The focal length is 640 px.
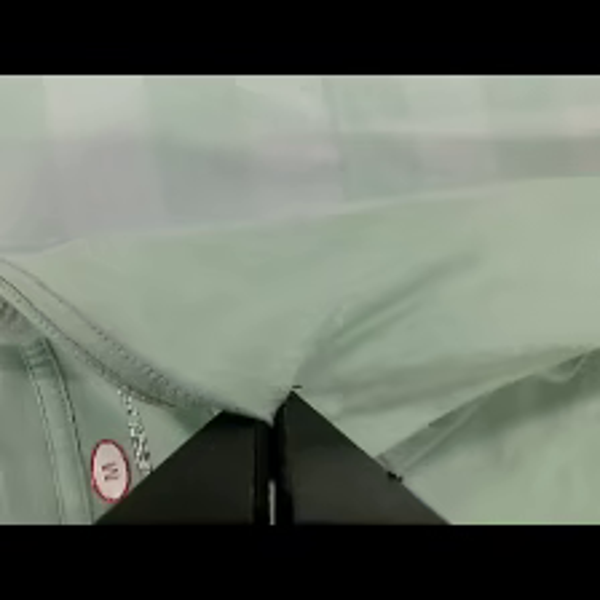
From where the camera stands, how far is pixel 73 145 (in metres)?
0.259

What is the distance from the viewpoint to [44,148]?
256 mm

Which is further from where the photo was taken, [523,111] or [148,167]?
[523,111]

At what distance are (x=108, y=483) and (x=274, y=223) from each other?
0.396 feet

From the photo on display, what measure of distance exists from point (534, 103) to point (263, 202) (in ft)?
0.482

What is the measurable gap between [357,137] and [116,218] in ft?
0.369

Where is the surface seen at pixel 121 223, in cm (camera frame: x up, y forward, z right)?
(3.5, 25.9, -6.4)

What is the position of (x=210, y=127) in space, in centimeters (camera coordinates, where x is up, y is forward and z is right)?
(7.8, 27.4, -2.9)

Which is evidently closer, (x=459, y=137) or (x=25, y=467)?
(x=25, y=467)

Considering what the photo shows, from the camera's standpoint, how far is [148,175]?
0.868 feet

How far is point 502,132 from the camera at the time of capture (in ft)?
1.006

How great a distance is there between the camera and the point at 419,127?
0.297 meters

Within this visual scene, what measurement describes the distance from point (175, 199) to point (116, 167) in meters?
0.027

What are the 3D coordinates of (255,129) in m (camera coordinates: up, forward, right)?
(0.078, 0.278, -0.010)

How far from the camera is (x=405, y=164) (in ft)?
0.960

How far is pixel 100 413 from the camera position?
243 millimetres

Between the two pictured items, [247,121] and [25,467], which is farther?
[247,121]

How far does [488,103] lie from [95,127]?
0.182m

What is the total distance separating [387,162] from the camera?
291mm

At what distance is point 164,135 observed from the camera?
0.268 metres

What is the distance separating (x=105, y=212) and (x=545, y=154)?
0.208 meters
